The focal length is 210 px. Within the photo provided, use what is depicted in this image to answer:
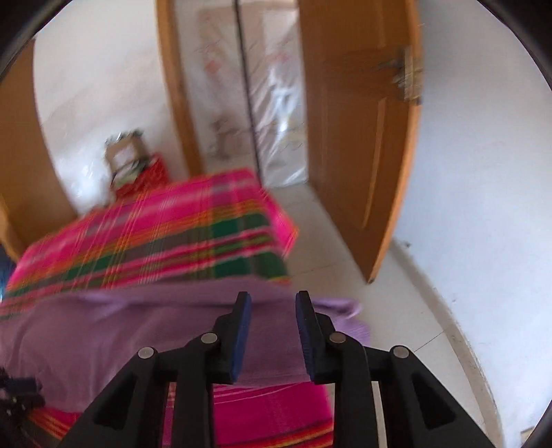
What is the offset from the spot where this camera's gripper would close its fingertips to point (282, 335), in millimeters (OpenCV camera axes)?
(5, 31, 11)

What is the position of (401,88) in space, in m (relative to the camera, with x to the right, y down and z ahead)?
(0.373, -0.447, 0.416)

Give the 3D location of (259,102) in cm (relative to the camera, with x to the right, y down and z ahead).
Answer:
(-10.1, -95.7, 123.8)

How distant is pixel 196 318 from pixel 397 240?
1.143 meters

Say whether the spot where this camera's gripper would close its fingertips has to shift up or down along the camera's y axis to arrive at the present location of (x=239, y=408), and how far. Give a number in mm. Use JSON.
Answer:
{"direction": "down", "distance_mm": 79}

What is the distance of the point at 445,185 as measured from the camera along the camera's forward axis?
61.3cm

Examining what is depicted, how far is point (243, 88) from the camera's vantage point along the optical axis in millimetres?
1141

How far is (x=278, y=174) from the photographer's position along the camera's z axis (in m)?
1.639

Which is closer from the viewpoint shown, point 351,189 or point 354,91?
point 354,91

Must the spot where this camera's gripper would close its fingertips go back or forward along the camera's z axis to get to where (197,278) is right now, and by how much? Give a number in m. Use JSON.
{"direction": "forward", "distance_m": 0.073}

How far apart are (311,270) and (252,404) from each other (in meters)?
0.983

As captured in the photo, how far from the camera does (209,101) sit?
1.133 m

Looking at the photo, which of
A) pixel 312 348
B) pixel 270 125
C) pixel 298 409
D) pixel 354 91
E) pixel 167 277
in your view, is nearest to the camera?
pixel 312 348

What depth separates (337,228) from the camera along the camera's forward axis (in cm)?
124.9

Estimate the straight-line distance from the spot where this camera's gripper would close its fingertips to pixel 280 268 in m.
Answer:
0.075

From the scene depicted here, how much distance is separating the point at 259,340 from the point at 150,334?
88 mm

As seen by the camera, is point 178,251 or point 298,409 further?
point 178,251

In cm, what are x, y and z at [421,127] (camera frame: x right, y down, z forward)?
(61.5, -47.5, 63.5)

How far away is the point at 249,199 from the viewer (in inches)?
11.83

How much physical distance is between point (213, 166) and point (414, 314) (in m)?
1.553

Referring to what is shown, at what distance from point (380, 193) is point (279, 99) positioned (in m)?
1.038

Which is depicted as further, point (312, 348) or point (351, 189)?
point (351, 189)

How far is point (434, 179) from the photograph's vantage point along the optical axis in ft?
2.168

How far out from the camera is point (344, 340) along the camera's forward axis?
0.237 ft

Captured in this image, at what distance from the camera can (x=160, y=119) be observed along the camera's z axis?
905 mm

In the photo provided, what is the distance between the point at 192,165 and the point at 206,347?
1.278 meters

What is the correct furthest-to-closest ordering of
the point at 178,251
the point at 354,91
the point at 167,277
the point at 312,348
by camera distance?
the point at 354,91 > the point at 178,251 > the point at 167,277 > the point at 312,348
